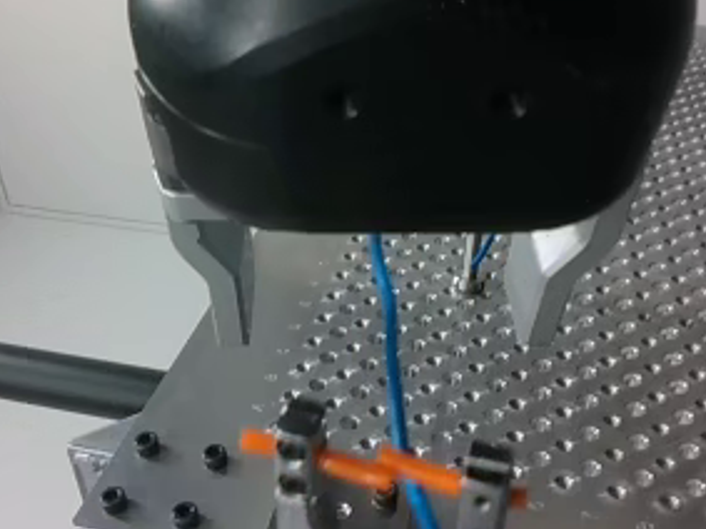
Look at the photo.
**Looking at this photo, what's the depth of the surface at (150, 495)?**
around 29.8 cm

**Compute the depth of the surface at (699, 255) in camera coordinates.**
around 44.7 cm

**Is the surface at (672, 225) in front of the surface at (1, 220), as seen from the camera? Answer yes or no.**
yes

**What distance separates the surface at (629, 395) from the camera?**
around 35.0 cm

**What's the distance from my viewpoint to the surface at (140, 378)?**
around 39.6 cm

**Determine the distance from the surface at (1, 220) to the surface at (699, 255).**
around 169.6 cm

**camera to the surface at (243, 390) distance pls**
around 34.9 cm

